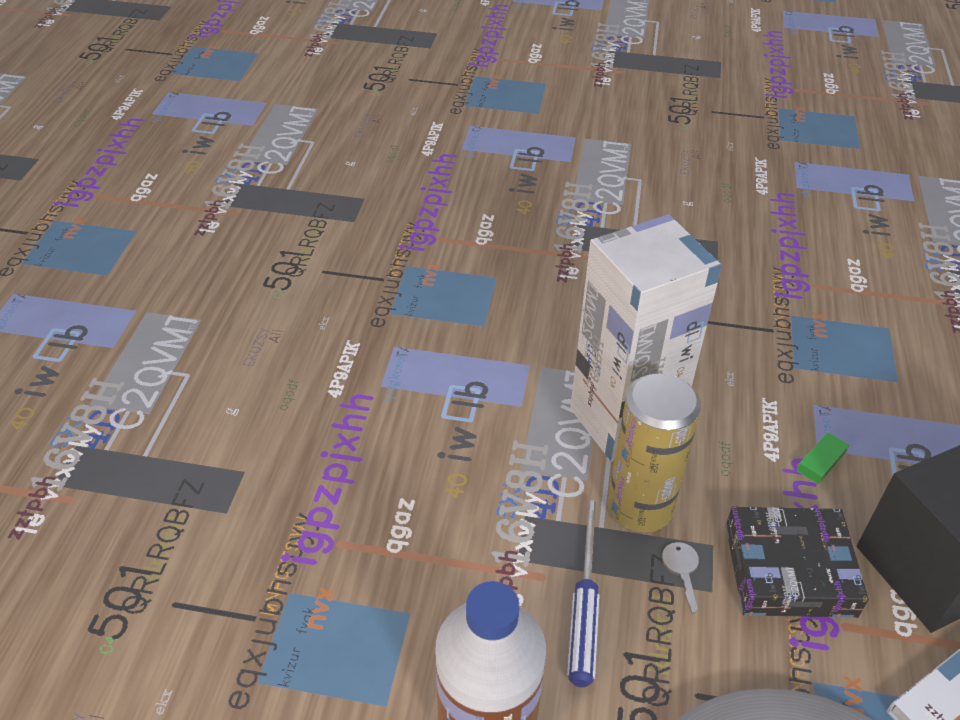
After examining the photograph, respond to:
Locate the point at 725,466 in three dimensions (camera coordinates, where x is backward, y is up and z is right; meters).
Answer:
(-0.819, -0.089, 0.206)

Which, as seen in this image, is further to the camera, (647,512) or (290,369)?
(290,369)

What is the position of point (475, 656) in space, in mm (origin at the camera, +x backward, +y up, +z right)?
(-553, -168, -3)

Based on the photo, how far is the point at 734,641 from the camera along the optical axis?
70.7 centimetres

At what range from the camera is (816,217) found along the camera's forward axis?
1.059 meters

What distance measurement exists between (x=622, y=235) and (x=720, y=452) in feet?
0.728

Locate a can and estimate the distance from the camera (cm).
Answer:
(652,451), 69.5 cm

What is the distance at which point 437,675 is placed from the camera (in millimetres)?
588

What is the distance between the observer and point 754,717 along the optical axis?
25.71 inches

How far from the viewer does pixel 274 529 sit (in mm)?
769

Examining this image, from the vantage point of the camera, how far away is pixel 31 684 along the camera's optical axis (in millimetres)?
677

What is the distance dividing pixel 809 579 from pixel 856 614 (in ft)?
0.149

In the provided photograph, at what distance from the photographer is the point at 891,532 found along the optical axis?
2.361 ft

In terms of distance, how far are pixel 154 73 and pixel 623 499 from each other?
2.849 feet

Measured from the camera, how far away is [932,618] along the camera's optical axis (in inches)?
27.81

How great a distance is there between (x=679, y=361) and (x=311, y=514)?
316 mm

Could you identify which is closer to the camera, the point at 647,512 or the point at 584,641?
the point at 584,641

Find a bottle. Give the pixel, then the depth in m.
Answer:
[490, 658], 0.551 m

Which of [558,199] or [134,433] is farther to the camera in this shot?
[558,199]
